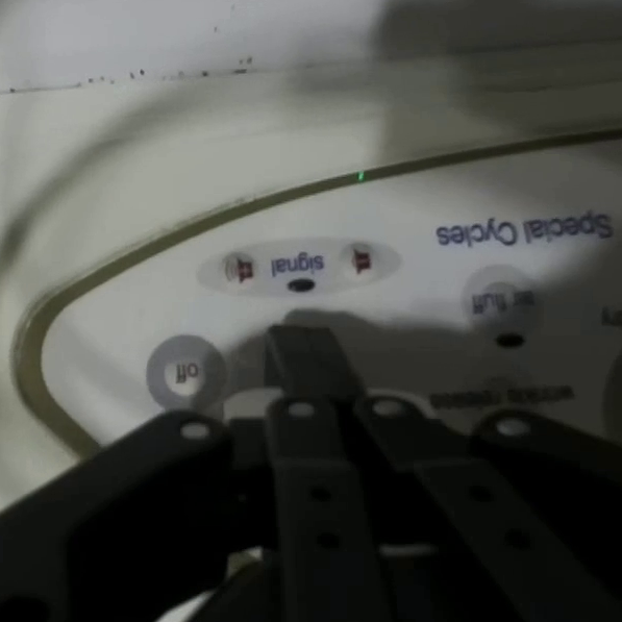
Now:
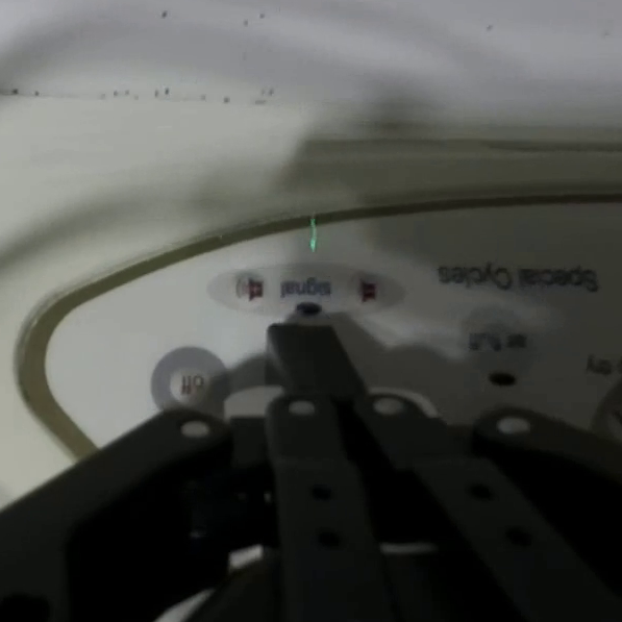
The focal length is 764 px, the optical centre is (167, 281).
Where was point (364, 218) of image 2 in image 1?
[360, 182]
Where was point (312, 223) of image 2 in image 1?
[305, 193]
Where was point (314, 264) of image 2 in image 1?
[306, 237]
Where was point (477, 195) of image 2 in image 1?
[478, 145]
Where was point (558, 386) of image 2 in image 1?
[570, 343]
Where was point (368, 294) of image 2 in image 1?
[362, 264]
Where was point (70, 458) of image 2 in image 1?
[73, 458]
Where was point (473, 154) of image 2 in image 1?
[473, 100]
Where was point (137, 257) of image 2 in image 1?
[124, 248]
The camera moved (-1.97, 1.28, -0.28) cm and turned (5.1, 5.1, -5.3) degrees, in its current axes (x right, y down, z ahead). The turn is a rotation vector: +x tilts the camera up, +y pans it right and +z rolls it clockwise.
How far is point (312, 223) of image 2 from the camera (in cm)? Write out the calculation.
Same point in image 1: (305, 193)
Lens distortion: small
Without the rotation = (305, 193) rotated by (-5.1, -5.1, 5.3) degrees = (239, 272)
Disparity in x = 239 - 312 = -73 px
Pixels from centre = 239 - 167 = 72 px
Depth = (focal length × move right - pixels from centre × move ahead) / disparity = (764 × (-1.97) - 72 × (-0.28)) / (-73) = (-1505.08 - (-20.16)) / (-73) = -1484.92 / (-73) = 20.3 cm
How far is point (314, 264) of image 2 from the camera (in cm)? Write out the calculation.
Same point in image 1: (306, 237)
Lens distortion: small
Without the rotation = (306, 237) rotated by (-5.1, -5.1, 5.3) degrees = (237, 315)
Disparity in x = 237 - 314 = -77 px
Pixels from centre = 237 - 167 = 70 px
Depth = (focal length × move right - pixels from centre × move ahead) / disparity = (764 × (-1.97) - 70 × (-0.28)) / (-77) = (-1505.08 - (-19.6)) / (-77) = -1485.48 / (-77) = 19.3 cm
